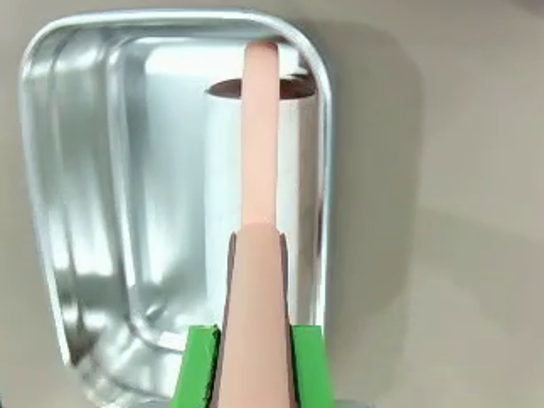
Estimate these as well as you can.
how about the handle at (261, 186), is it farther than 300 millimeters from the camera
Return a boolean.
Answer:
False
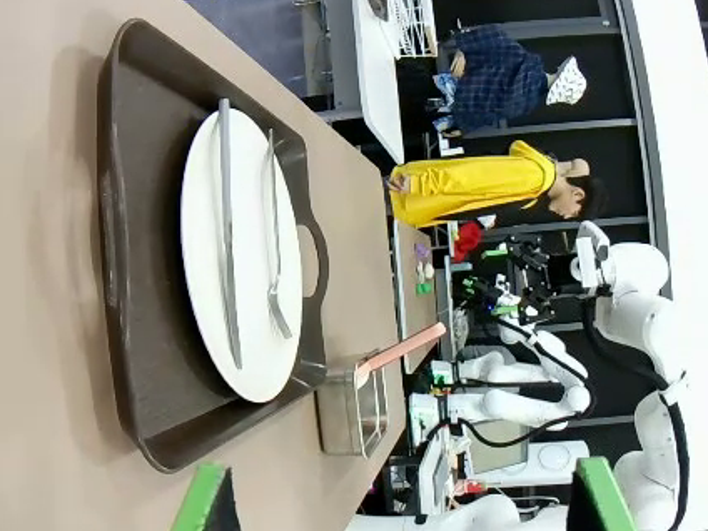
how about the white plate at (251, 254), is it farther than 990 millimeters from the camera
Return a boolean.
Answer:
False
